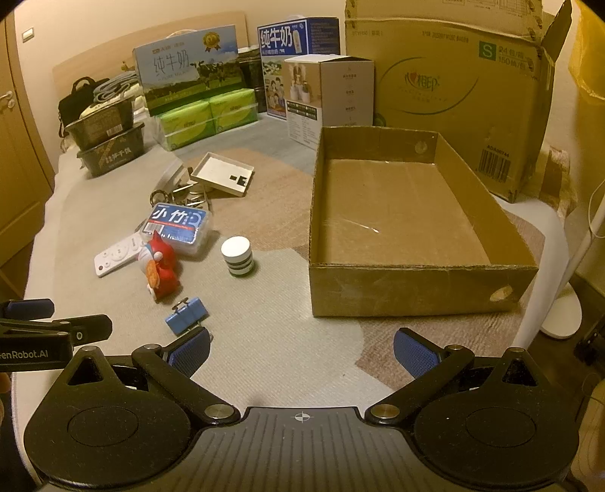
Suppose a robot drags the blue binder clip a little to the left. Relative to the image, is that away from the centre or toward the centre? away from the centre
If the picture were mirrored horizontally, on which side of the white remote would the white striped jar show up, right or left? left
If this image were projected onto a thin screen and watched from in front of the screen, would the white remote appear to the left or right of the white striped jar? left
